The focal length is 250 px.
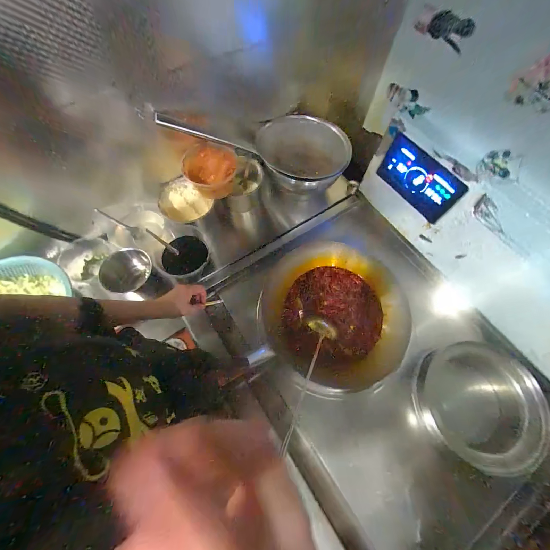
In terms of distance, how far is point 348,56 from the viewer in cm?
60.5

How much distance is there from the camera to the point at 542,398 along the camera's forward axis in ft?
2.105

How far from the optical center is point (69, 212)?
2.425 feet

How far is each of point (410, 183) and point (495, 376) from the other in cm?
59.2

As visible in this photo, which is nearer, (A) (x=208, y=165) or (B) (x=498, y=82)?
(B) (x=498, y=82)

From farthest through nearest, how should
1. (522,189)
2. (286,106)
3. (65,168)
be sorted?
(286,106)
(65,168)
(522,189)

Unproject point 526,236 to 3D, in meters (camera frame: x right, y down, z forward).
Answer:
(0.581, -0.088, 0.585)

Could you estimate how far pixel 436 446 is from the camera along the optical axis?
2.413 ft

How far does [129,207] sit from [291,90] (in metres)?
0.589

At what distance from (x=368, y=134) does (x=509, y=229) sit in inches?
18.88

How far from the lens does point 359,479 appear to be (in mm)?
768

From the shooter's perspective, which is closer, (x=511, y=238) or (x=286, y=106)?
(x=511, y=238)

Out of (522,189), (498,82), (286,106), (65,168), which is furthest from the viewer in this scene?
(286,106)

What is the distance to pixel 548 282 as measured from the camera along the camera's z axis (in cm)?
59.2

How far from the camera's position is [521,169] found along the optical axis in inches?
21.98

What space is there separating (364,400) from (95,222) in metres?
1.054

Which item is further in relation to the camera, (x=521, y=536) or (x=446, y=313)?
(x=446, y=313)

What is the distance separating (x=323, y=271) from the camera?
782mm

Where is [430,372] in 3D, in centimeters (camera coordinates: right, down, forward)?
(50.2, 31.6, 81.8)

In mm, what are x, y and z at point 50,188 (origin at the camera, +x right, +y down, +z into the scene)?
(-610, -236, 688)

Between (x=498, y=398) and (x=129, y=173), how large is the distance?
119.3cm

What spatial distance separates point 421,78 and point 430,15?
0.374ft

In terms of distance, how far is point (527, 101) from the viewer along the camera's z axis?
1.611 ft
